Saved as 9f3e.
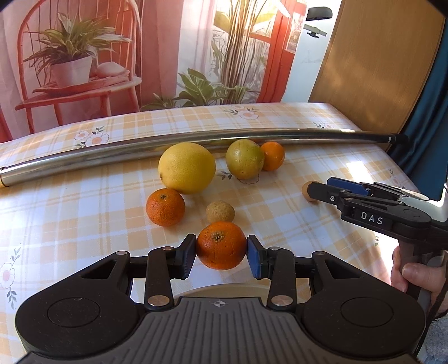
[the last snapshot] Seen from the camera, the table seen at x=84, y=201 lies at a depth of 0.20 meters.
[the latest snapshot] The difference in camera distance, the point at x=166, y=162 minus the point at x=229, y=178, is -0.06 meters.
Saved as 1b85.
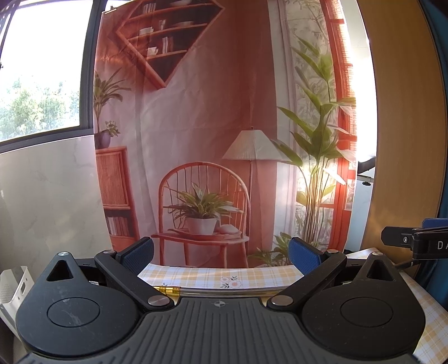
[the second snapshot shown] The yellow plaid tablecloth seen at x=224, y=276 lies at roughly 0.63 meters from the camera.
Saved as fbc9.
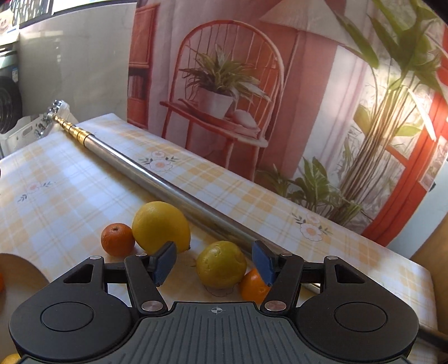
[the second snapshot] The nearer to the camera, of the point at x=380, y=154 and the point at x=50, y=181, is the point at x=380, y=154.
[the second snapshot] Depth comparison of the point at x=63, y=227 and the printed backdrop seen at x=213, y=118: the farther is the point at x=63, y=227.
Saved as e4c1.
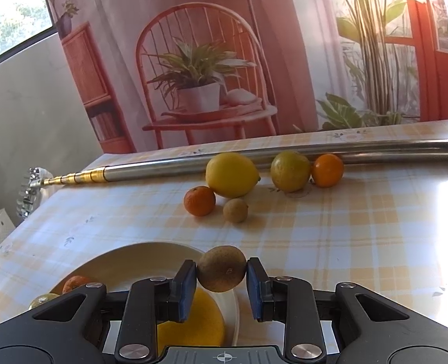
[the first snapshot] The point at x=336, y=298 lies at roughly 0.06 meters from the camera.
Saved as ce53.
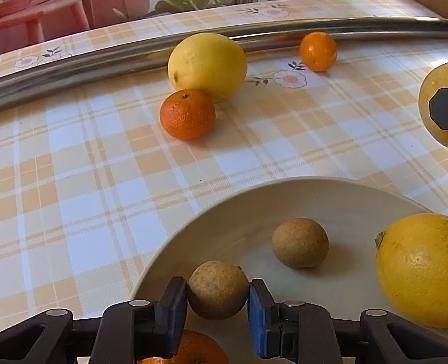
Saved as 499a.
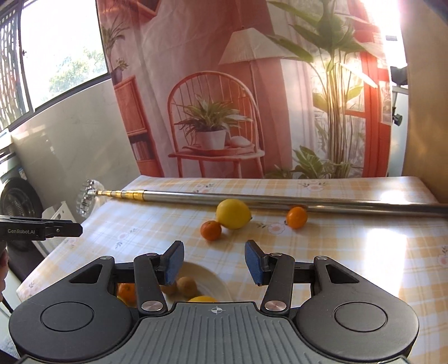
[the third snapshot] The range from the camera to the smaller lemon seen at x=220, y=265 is 0.18 meters.
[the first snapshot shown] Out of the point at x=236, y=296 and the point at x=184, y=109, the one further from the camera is the point at x=184, y=109.
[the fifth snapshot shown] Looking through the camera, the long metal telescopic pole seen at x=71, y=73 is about 0.29 meters away.
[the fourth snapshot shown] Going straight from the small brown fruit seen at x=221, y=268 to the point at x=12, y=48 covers 1.65 meters.
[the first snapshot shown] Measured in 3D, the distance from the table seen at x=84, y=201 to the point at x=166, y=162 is 0.11 meters.
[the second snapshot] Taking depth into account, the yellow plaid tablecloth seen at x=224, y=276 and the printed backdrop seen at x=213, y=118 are 0.60 meters apart.
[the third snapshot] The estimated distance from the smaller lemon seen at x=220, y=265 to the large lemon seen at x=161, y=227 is 0.07 meters.
